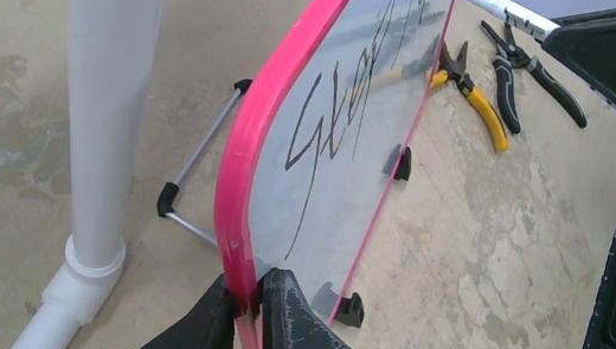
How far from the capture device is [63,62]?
1.293 feet

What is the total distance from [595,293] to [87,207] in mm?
490

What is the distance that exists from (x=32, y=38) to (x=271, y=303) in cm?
37.6

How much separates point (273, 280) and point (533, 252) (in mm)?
444

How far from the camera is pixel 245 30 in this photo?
489mm

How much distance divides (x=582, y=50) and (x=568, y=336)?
31.0 cm

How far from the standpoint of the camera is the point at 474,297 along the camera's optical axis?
17.68 inches

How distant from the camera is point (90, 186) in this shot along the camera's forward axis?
0.699 ft

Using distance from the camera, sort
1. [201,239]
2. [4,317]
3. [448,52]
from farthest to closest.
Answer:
[448,52] > [201,239] > [4,317]

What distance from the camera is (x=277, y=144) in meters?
0.114

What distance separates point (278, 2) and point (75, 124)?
383mm

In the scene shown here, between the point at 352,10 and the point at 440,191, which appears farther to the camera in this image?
the point at 440,191

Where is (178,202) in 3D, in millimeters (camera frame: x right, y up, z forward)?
(-97, -21, 376)

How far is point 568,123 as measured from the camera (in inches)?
24.67

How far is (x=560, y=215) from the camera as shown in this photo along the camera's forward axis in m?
0.544

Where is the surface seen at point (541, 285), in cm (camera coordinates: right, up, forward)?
(22.2, -10.6, 48.8)

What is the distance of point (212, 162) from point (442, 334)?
23.4 cm

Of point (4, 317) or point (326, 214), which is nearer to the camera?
point (326, 214)

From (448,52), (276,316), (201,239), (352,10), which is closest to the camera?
(276,316)

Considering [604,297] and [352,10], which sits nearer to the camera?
[352,10]

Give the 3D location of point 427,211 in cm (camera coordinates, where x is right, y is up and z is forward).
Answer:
(10.9, -3.4, 47.3)

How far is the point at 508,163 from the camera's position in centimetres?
54.8

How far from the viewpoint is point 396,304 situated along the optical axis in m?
0.414
